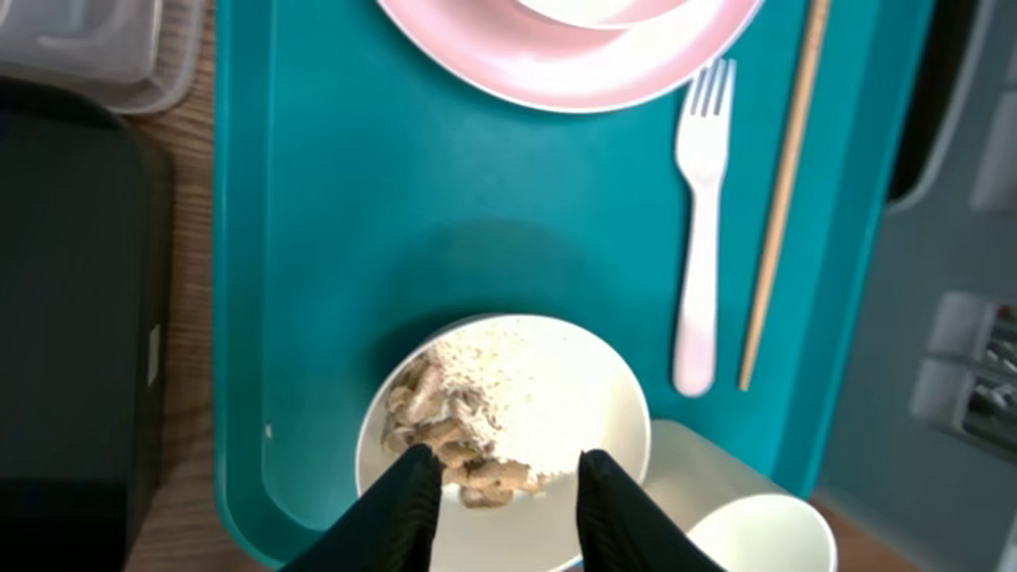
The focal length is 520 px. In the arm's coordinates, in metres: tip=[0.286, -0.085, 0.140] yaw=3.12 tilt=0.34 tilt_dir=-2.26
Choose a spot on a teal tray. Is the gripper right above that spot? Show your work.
Teal tray: pixel (429, 205)
Going straight down, the gripper lands at: (439, 302)
Gap right in the picture ≈ -0.004 m
Gap up in the picture ≈ 0.043 m
Picture right, in the arm's axes = (cos(yaw), sin(yaw)) = (cos(3.12), sin(3.12)) = (-1.000, 0.022)
Picture up, in the arm's axes = (-sin(yaw), cos(yaw)) = (-0.022, -1.000)
Move = gap right * picture right + gap up * picture up = -0.004 * (-1.000, 0.022) + 0.043 * (-0.022, -1.000) = (0.003, -0.043) m
Goal = tip + move = (0.286, -0.085) + (0.003, -0.043) = (0.289, -0.128) m
Distance to move = sqrt(0.003^2 + (-0.043)^2) = 0.043 m
Lined up (within 0.02 m)? 0.043 >= 0.02, so no
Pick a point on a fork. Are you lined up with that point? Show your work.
Fork: pixel (704, 127)
Going straight down, the gripper lands at: (439, 302)
Gap right in the picture ≈ 0.120 m
Gap up in the picture ≈ 0.080 m
Picture right, in the arm's axes = (cos(yaw), sin(yaw)) = (cos(3.12), sin(3.12)) = (-1.000, 0.022)
Picture up, in the arm's axes = (-sin(yaw), cos(yaw)) = (-0.022, -1.000)
Move = gap right * picture right + gap up * picture up = 0.120 * (-1.000, 0.022) + 0.080 * (-0.022, -1.000) = (-0.122, -0.077) m
Goal = tip + move = (0.286, -0.085) + (-0.122, -0.077) = (0.164, -0.162) m
Distance to move = sqrt((-0.122)^2 + (-0.077)^2) = 0.144 m
Lined up (within 0.02 m)? 0.144 >= 0.02, so no
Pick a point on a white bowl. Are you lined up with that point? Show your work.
White bowl: pixel (517, 537)
Going straight down, the gripper lands at: (439, 302)
Gap right in the picture ≈ 0.031 m
Gap up in the picture ≈ -0.103 m
Picture right, in the arm's axes = (cos(yaw), sin(yaw)) = (cos(3.12), sin(3.12)) = (-1.000, 0.022)
Picture up, in the arm's axes = (-sin(yaw), cos(yaw)) = (-0.022, -1.000)
Move = gap right * picture right + gap up * picture up = 0.031 * (-1.000, 0.022) + (-0.103) * (-0.022, -1.000) = (-0.029, 0.104) m
Goal = tip + move = (0.286, -0.085) + (-0.029, 0.104) = (0.257, 0.019) m
Distance to move = sqrt((-0.029)^2 + 0.104^2) = 0.108 m
Lined up (within 0.02 m)? 0.108 >= 0.02, so no
